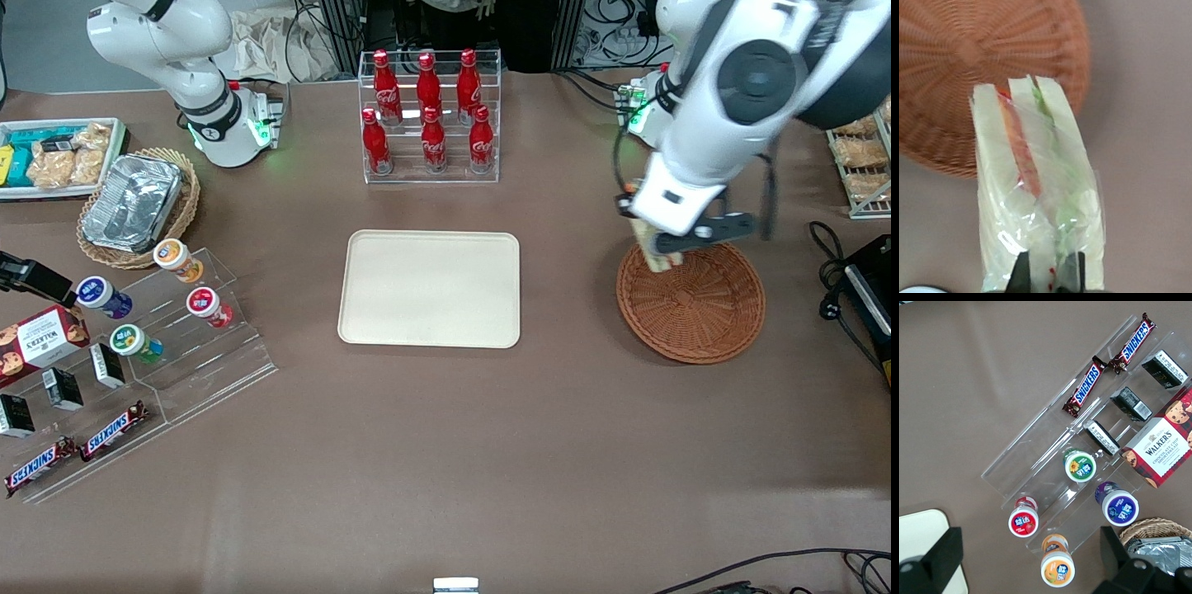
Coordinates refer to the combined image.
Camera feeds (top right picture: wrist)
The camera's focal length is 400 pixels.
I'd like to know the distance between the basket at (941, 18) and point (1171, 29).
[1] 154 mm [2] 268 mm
[2] 268 mm
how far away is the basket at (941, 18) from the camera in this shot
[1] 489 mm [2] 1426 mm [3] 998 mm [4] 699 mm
[1] 489 mm
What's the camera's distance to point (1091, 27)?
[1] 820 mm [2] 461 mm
[2] 461 mm
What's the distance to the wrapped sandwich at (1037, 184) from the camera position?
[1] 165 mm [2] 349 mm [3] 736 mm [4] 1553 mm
[1] 165 mm
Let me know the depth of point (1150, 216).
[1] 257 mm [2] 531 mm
[2] 531 mm
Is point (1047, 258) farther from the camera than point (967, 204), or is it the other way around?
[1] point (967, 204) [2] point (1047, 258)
[1] point (967, 204)
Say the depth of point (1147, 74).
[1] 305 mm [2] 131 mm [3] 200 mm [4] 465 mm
[4] 465 mm
